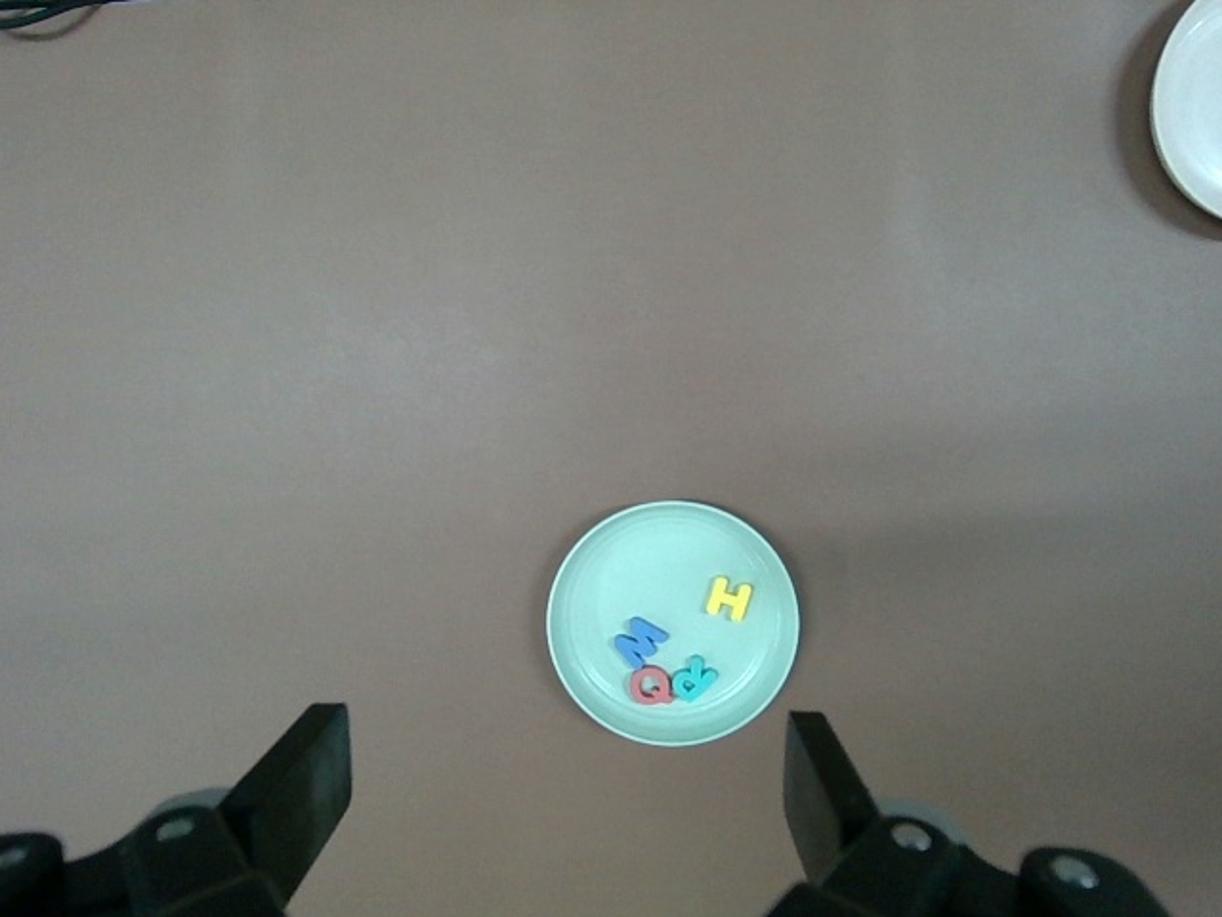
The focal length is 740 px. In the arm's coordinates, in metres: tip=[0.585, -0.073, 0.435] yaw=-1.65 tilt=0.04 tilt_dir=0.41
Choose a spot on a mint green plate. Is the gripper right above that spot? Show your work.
Mint green plate: pixel (652, 562)
Going straight down, the gripper lands at: (615, 516)
Error right in the image: about 0.028 m
Error up in the image: about -0.041 m
Image right, in the arm's axes = (cos(yaw), sin(yaw)) = (cos(-1.65), sin(-1.65)) = (-0.079, -0.997)
Image up, in the arm's axes = (-sin(yaw), cos(yaw)) = (0.997, -0.079)
Move = error right * image right + error up * image up = 0.028 * (-0.079, -0.997) + (-0.041) * (0.997, -0.079) = (-0.043, -0.025) m
Goal = tip + move = (0.585, -0.073) + (-0.043, -0.025) = (0.542, -0.098) m
Distance to move = sqrt((-0.043)^2 + (-0.025)^2) = 0.050 m
Lined up (within 0.02 m)? 0.050 >= 0.02, so no
